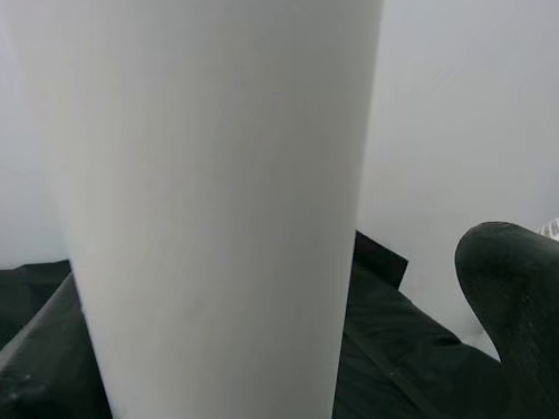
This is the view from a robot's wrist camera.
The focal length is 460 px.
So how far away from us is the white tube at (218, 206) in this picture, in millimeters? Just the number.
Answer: 53
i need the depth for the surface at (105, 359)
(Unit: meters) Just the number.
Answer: 0.059
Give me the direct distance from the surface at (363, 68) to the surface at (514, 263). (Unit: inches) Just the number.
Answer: 1.9
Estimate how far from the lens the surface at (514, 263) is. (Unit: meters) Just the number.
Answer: 0.078
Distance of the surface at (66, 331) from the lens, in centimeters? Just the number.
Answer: 6.1
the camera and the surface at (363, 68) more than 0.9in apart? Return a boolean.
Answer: True
